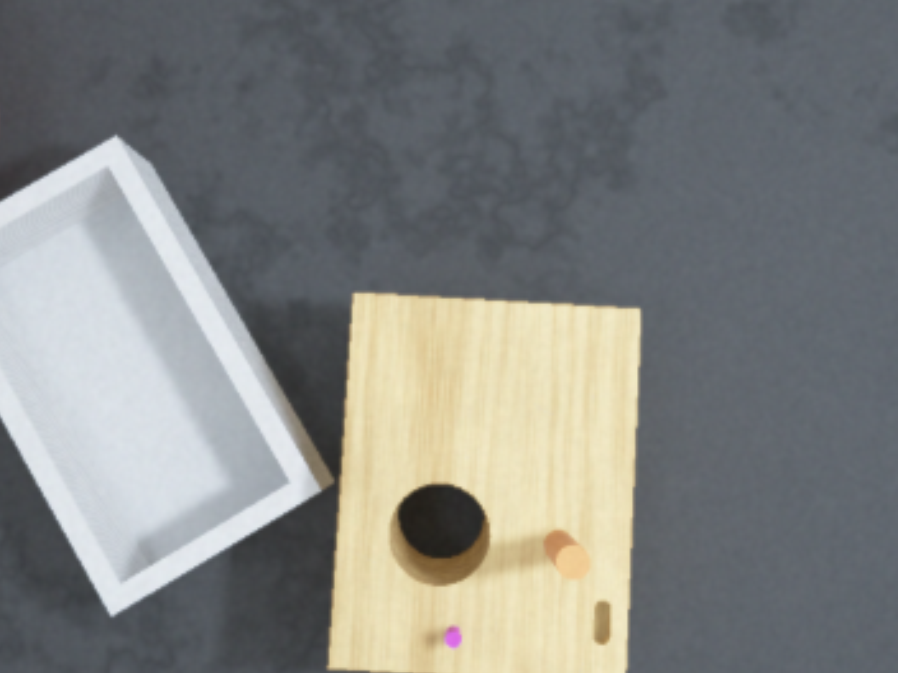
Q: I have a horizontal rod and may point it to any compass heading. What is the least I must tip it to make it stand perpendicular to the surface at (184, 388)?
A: 90°
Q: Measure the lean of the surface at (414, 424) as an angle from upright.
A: 90°
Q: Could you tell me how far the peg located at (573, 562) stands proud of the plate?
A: 0.05 m
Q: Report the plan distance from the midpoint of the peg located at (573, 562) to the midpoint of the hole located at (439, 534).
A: 0.04 m
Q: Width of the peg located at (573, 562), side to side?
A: 0.01 m
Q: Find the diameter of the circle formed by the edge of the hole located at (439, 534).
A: 0.03 m
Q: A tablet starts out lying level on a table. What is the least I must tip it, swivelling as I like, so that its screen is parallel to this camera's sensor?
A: 3°
